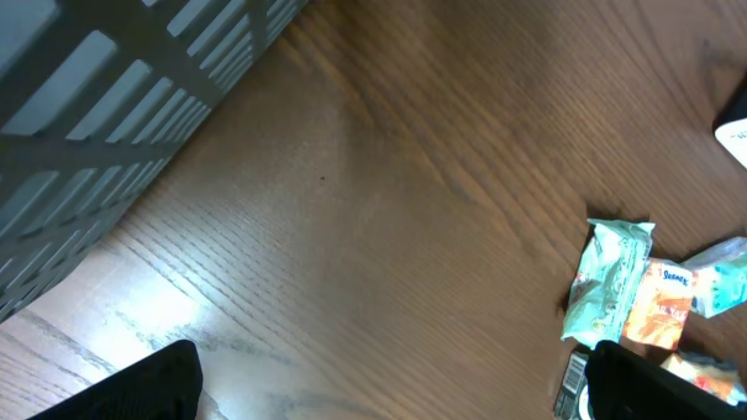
Looking at this frame, how far are the fingertips from the teal packet at (611, 269)?
=> approx. 11.8 inches
Hey, is the orange packet at (663, 298) within 24 inches of your fingertips right now? Reply YES or NO.
=> YES
